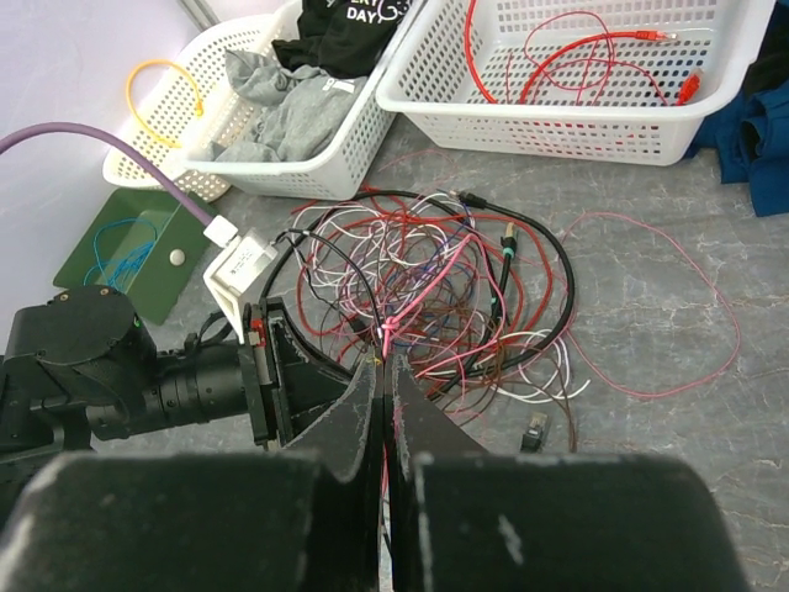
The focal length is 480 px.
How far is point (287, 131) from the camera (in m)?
0.615
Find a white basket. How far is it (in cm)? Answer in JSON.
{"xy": [425, 85], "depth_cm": 58.5}
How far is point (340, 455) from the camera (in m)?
0.074
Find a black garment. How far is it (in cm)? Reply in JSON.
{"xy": [343, 33], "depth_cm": 58.8}
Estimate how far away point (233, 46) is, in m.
0.859
